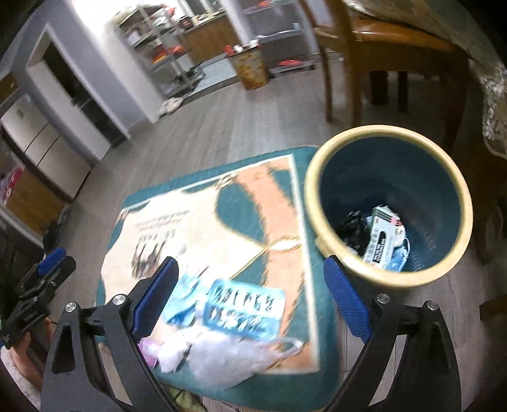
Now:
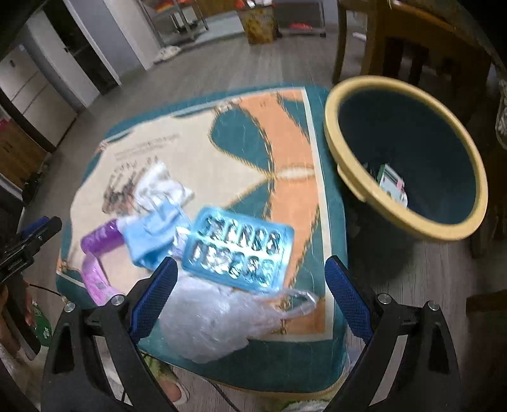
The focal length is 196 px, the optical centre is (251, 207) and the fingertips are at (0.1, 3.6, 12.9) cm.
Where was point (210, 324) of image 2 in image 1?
[224, 363]
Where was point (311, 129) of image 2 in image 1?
[298, 200]
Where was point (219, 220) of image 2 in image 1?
[227, 288]
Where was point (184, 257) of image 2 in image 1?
[204, 317]
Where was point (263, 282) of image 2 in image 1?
[262, 333]
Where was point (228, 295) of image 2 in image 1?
[237, 343]
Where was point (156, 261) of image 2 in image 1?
[183, 320]
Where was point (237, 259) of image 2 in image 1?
[243, 317]
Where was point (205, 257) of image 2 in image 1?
[219, 317]
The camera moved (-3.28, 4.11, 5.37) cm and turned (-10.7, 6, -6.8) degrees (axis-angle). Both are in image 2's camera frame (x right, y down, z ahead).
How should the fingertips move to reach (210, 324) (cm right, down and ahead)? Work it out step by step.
Same point in image 1: (224, 363)
Lens distortion: too large to triangulate
Depth by eye ≈ 11.9 cm
Right of the camera ≈ -2.9 cm
Down from the camera ≈ 8.3 cm
From the fingertips = (right, down, depth) − fingertips = (-2.9, 8.3, 11.9) − (0.1, 3.6, 12.9) = (-3.0, 4.7, -1.0) cm
Is that point where the fingertips would close? no
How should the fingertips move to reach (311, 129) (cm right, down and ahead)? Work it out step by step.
Same point in image 1: (298, 200)
Lens distortion: too large to triangulate
Depth by eye ≈ 22.2 cm
Right of the camera ≈ 7.4 cm
Down from the camera ≈ -9.7 cm
From the fingertips = (right, down, depth) − fingertips = (7.4, -9.7, 22.2) − (0.1, 3.6, 12.9) = (7.3, -13.3, 9.3) cm
Is that point where the fingertips would close? no
